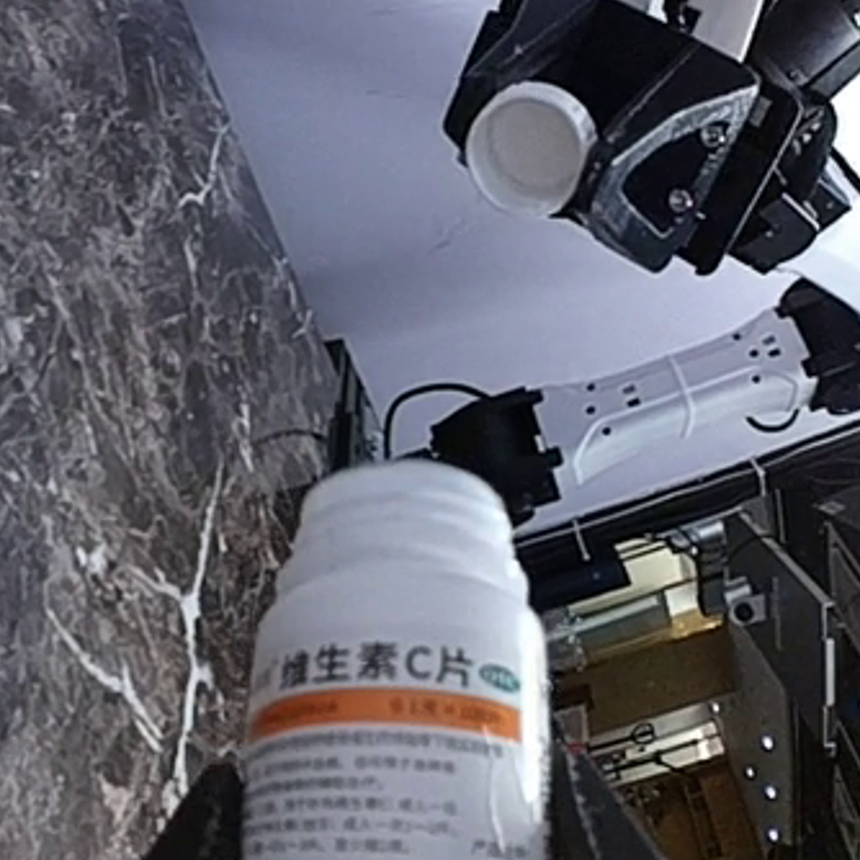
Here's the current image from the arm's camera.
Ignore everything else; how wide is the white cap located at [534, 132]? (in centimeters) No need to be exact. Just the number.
3
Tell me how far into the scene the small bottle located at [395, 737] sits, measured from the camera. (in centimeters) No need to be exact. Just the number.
7
